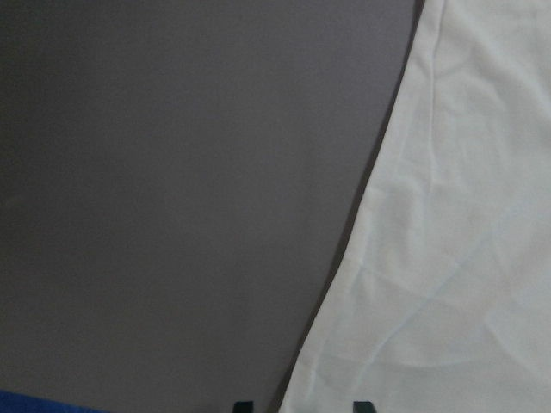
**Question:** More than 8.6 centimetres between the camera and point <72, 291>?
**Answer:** Yep.

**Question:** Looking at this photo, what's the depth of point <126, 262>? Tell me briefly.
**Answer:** Approximately 16.1 centimetres.

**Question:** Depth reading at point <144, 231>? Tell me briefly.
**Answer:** Somewhere near 16.2 centimetres.

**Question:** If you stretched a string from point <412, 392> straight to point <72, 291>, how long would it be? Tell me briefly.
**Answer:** The distance is about 15.2 centimetres.

